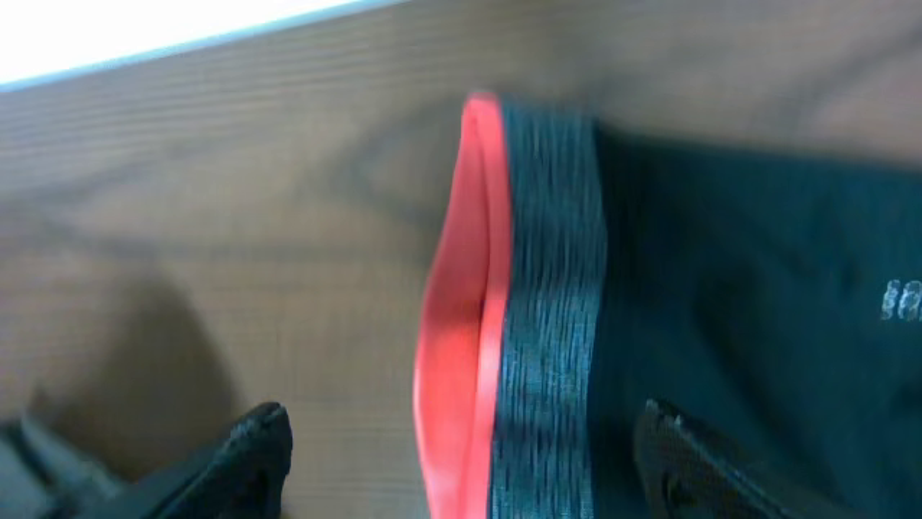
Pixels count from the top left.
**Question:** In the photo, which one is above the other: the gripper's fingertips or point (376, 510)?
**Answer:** the gripper's fingertips

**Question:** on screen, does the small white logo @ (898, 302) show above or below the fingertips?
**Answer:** above

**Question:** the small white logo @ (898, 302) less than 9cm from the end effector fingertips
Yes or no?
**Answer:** no

